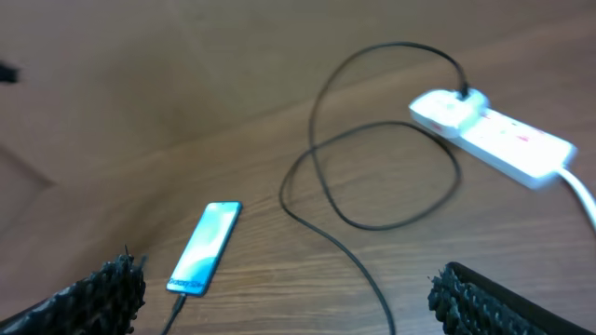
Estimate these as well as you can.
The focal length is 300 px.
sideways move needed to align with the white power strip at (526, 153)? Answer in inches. 10 in to the right.
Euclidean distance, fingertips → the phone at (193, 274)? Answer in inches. ~16 in.
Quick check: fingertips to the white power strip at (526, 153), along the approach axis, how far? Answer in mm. ~244 mm.
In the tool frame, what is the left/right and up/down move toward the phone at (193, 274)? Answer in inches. 6 in to the left, 10 in down.
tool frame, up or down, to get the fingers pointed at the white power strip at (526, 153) Down.
